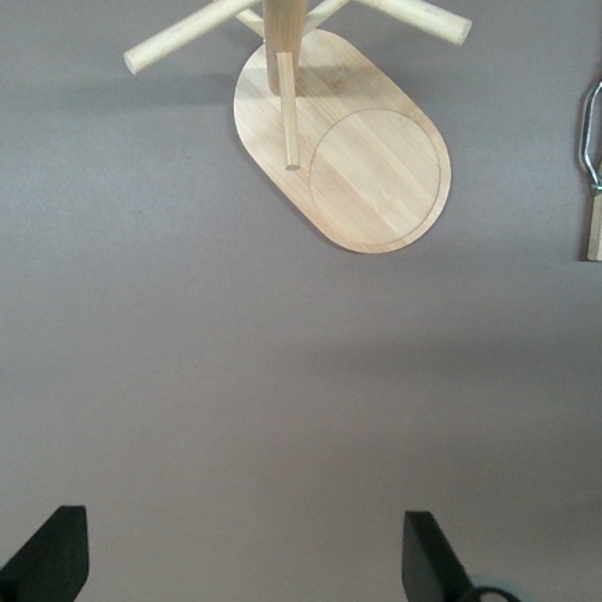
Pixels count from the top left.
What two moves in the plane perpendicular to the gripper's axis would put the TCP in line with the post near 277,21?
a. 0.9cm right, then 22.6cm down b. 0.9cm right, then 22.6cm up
b.
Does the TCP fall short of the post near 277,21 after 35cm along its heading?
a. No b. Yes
a.
